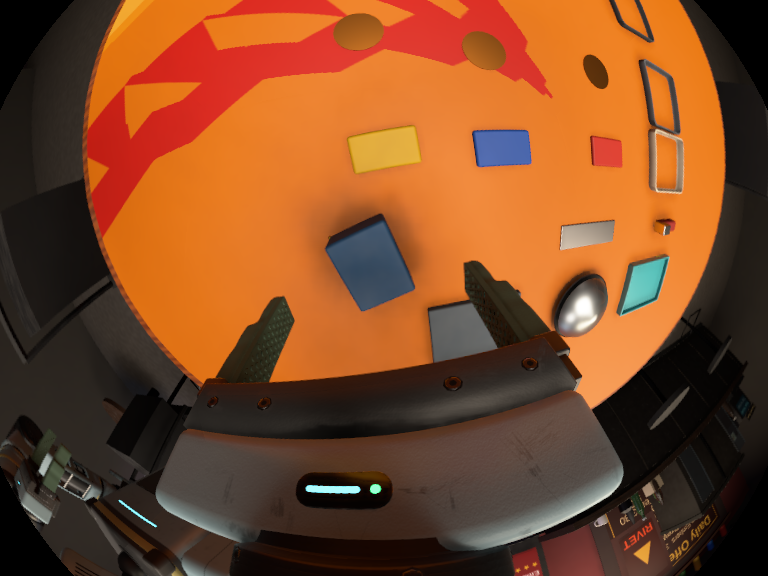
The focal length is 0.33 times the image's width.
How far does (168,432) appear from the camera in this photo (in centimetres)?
69.2

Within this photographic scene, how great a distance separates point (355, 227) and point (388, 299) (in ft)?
0.229

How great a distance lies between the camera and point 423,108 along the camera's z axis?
7.04 inches

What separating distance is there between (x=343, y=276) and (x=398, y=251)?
0.051 metres

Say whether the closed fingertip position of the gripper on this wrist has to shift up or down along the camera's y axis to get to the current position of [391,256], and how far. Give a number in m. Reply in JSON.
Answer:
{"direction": "up", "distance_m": 0.029}

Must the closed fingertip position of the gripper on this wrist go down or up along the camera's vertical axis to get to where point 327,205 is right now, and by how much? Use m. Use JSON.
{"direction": "up", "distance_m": 0.078}

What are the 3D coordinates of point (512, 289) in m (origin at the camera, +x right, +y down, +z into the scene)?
(0.059, 0.001, 0.108)

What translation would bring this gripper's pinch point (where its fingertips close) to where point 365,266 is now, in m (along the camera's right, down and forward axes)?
(-0.009, -0.021, 0.059)

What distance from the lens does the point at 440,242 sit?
9.36 inches

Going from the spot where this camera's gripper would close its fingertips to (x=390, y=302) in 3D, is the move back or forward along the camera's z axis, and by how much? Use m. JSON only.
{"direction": "forward", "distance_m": 0.115}

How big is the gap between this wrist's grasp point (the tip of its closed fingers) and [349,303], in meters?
0.119

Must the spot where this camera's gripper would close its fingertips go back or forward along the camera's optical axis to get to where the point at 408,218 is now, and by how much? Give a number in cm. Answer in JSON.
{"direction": "forward", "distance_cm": 7.4}

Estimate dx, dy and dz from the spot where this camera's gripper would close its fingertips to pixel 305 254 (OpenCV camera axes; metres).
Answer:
(-0.070, -0.036, 0.087)

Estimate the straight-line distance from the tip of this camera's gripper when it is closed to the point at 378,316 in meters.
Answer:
0.126

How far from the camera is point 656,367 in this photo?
1438 mm

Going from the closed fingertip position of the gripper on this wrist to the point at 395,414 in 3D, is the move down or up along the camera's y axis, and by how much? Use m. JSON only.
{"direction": "down", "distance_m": 0.025}

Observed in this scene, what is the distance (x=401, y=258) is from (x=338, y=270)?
0.054m

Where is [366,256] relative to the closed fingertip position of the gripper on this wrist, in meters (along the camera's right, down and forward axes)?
(-0.008, -0.029, 0.055)

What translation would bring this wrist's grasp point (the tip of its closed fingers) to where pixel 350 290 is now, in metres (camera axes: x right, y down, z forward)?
(-0.023, -0.001, 0.069)

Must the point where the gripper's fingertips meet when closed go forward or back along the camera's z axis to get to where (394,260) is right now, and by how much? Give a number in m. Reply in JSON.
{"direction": "forward", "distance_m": 0.058}
